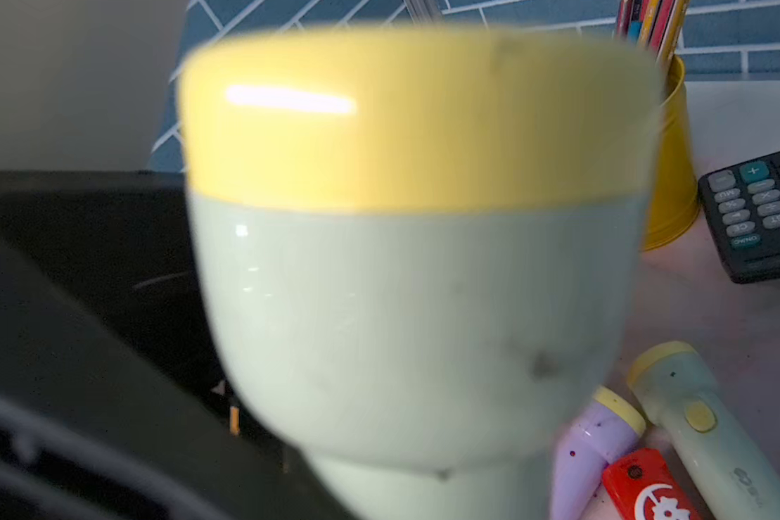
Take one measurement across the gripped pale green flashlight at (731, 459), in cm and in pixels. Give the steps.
Physical span ≈ 3.6 cm
Endpoints: (696, 484), (754, 444)
Apparent span = √((754 - 696)² + (484 - 444)²) = 70 px
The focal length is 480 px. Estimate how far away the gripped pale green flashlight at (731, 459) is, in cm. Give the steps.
Distance from the camera = focal length × physical span / apparent span = 480 × 3.6 / 70 = 24.7 cm
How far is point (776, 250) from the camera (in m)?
0.317
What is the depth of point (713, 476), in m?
0.249
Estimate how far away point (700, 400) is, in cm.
27.1
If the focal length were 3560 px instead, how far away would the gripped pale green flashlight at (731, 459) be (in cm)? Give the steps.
Distance from the camera = focal length × physical span / apparent span = 3560 × 3.6 / 70 = 183.1 cm
